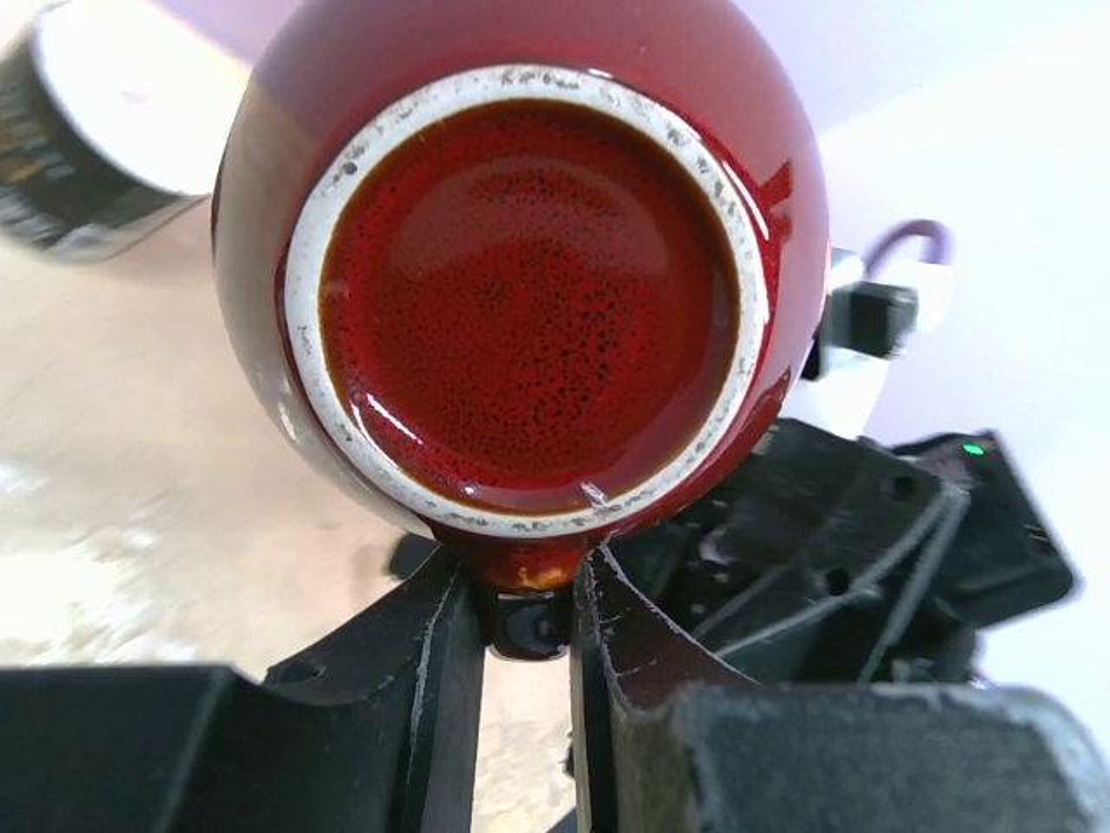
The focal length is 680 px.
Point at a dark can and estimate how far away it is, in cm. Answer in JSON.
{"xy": [75, 203], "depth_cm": 34.6}
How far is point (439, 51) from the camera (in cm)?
7.5
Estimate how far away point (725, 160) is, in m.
0.081
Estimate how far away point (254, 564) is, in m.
0.450
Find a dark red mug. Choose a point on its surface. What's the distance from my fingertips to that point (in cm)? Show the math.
Where the fingertips would meet: pixel (528, 534), depth ~ 14.8 cm
Dark red mug: pixel (522, 229), depth ~ 8.4 cm
Forward = object depth - fingertip depth = 8.4 - 14.8 = -6.4 cm
Right of the fingertips ~ 0.3 cm
Down from the fingertips ~ -4.8 cm
Total distance = sqrt(forward**2 + right**2 + down**2) = sqrt((-6.4)**2 + 0.3**2 + (-4.8)**2) = 8.0 cm
